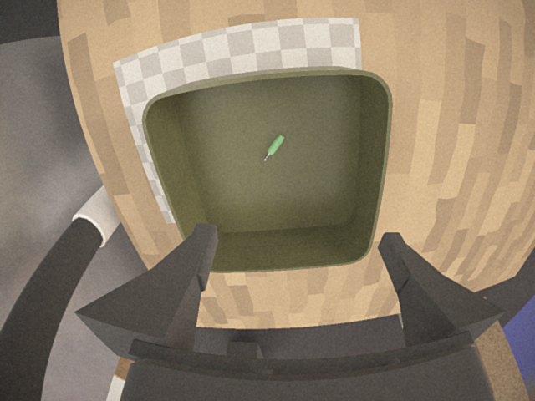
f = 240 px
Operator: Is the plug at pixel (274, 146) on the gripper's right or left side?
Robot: Left.
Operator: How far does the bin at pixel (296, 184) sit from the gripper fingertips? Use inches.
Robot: The gap is 9.3 in.
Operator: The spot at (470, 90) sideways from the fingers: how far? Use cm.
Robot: For the spot at (470, 90): 28.5 cm right.
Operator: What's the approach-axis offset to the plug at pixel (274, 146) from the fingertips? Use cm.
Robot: It's 20.6 cm.
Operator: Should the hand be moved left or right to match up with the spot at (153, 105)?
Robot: left
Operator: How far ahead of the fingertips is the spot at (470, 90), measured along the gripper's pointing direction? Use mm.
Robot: 218 mm in the pointing direction.
